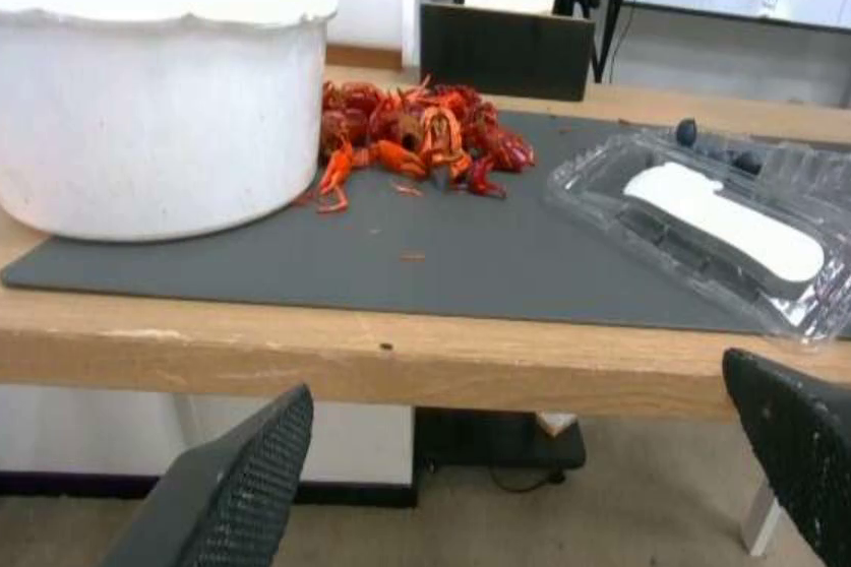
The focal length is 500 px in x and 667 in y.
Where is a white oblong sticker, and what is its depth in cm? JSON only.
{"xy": [723, 218], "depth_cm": 30.9}
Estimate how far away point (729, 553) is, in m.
1.17
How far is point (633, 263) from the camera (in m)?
0.31
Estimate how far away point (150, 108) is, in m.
0.23
